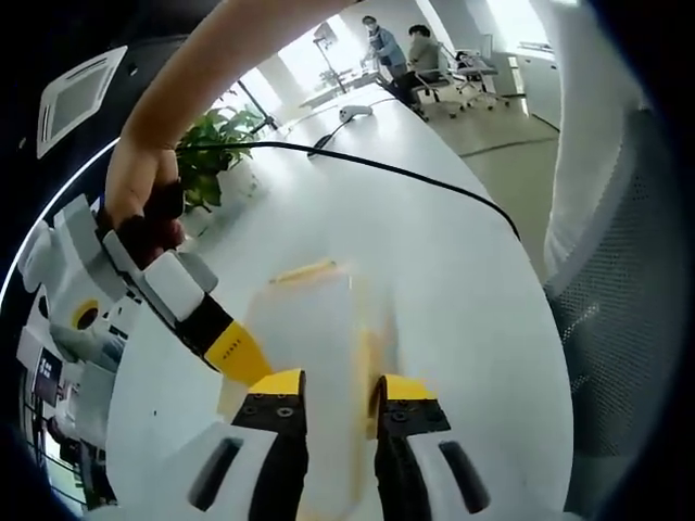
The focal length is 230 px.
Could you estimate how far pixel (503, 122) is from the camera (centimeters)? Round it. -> Around 167 cm.
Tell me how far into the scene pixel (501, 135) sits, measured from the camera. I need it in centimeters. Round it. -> Around 154 cm.
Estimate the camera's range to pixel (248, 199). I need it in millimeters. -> Around 580 mm.
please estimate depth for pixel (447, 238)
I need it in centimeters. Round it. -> Around 22 cm.
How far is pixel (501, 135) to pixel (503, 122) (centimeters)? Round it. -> Around 41 cm.
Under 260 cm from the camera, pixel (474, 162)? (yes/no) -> Yes.
